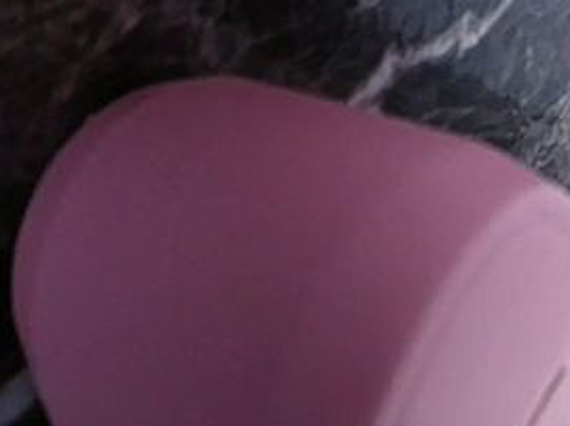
**Question:** Camera-to-spot at 454,344 range in inches?
**Answer:** 1.3

**Question:** Could you check if the spot at 410,47 is closer to the camera than 1.2 inches? True or false?
**Answer:** False

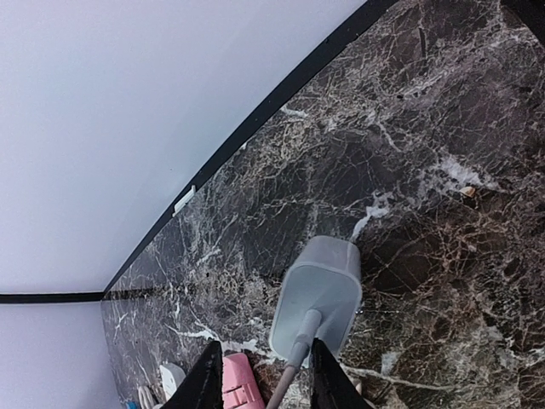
**Question:** Camera-to-spot at 450,313 range in inches?
**Answer:** 3.9

**Question:** Could you check if the spot at 344,18 is closer to the camera than 8.9 inches? True or false?
**Answer:** True

